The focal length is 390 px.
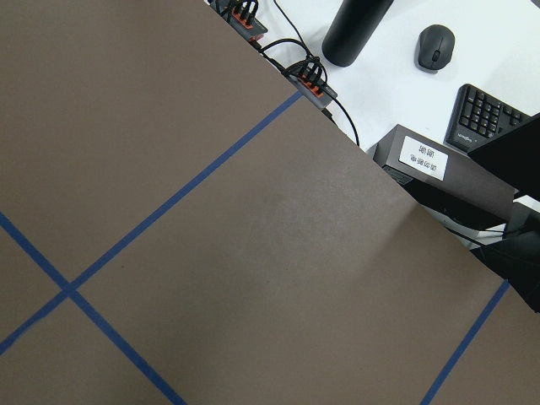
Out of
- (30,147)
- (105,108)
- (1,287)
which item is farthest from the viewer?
(105,108)

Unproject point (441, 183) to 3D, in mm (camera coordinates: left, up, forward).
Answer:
(-276, 28, 626)

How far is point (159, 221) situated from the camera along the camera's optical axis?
477 millimetres

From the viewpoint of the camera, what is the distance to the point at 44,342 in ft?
1.358

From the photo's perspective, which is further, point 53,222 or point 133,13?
point 133,13

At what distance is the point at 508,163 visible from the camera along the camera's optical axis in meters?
0.538

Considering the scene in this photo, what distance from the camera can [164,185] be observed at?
1.611ft

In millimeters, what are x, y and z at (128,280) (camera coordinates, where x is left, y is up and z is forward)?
(164, -92, 450)

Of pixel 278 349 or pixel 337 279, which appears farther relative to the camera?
pixel 337 279

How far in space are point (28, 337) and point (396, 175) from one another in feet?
1.779

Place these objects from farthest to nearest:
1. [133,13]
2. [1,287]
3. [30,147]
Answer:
1. [133,13]
2. [30,147]
3. [1,287]

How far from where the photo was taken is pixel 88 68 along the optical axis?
0.514m

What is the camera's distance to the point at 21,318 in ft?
1.365

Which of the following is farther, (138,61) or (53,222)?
(138,61)

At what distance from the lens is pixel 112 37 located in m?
0.534

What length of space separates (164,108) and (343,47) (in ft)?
1.155

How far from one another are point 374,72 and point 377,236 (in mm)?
366

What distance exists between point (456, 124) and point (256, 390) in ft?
1.947

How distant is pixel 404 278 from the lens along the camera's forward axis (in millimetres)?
523

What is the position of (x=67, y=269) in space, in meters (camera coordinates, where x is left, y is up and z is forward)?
(0.230, -0.078, 0.439)

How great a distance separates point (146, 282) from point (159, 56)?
0.309m

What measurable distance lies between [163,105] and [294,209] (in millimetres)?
223

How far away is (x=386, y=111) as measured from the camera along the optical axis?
724mm
